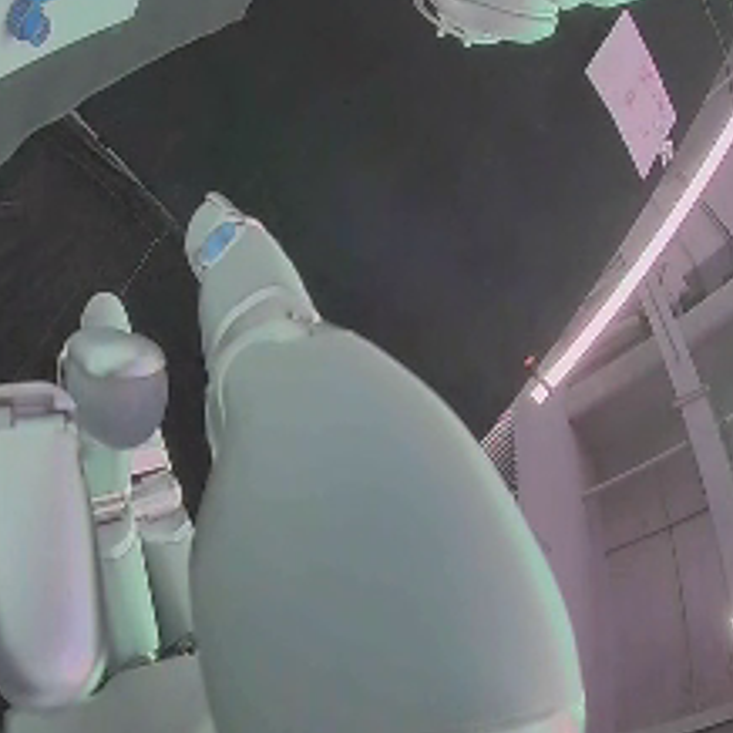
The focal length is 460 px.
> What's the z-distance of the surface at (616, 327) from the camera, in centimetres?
around 271.8 cm
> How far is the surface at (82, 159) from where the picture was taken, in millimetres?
around 734 mm
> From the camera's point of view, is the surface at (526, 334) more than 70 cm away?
yes
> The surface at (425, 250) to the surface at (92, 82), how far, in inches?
around 32.2 in
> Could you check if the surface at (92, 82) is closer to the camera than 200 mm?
no
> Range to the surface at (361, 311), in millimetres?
around 1065 mm
